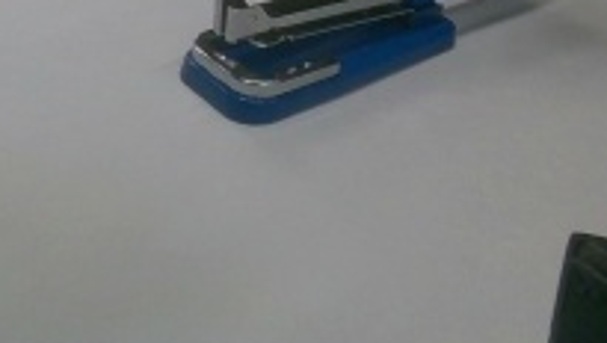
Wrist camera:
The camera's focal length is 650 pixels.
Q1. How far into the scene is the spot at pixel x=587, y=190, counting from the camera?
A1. 257 millimetres

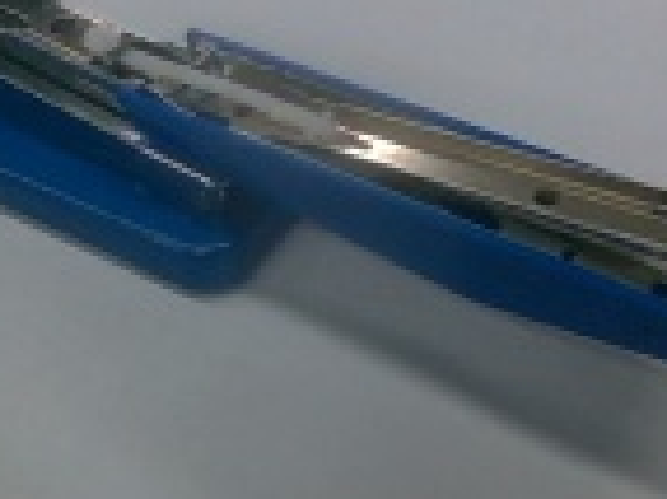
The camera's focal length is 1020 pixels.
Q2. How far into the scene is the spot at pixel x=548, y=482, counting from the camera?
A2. 175 millimetres

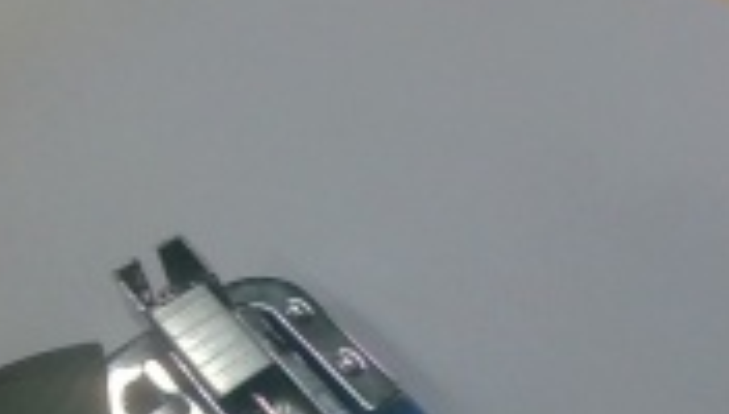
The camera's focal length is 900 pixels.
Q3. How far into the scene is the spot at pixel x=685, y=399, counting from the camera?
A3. 184 millimetres

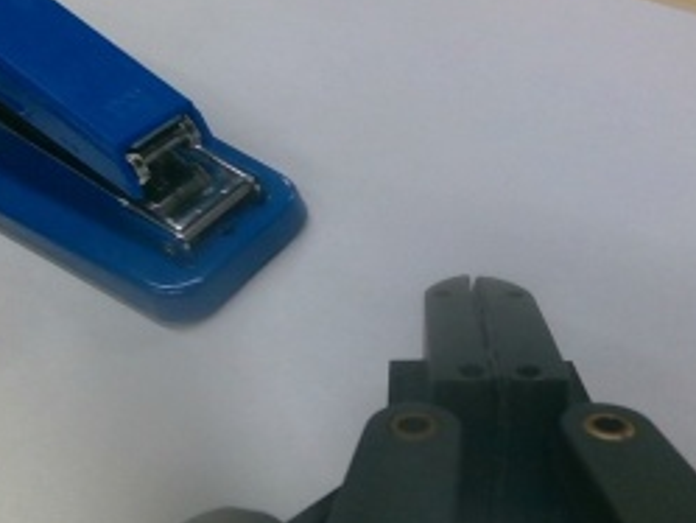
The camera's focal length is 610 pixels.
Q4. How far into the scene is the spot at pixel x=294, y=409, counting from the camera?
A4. 133 millimetres

